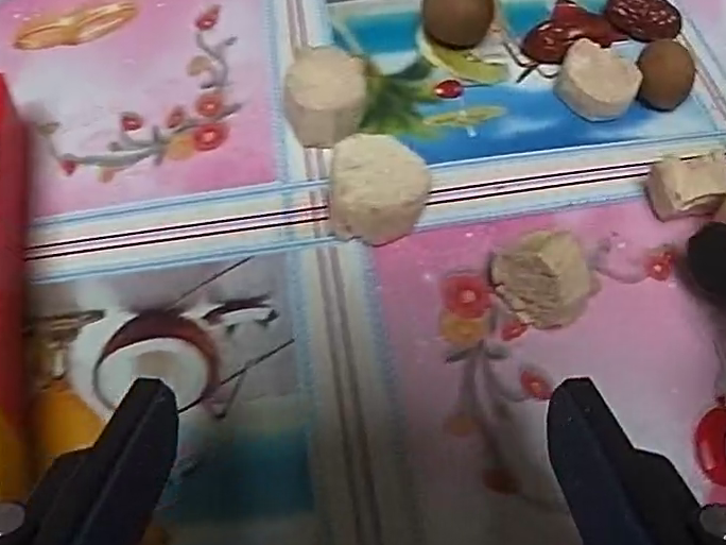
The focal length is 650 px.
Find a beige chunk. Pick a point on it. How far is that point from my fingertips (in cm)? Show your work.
Where the fingertips would meet: pixel (358, 394), depth ≈ 13.1 cm
Beige chunk: pixel (380, 183), depth ≈ 17.0 cm
Ahead = object depth - fingertip depth = 17.0 - 13.1 = 3.9 cm
Right of the fingertips ≈ 0.6 cm
Down from the fingertips ≈ -4.5 cm
Straight-line distance = √(ahead² + right² + down²) = √(3.9² + 0.6² + (-4.5)²) = 6.0 cm
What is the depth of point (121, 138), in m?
0.203
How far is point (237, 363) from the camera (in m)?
0.159
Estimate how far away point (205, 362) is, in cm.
15.9
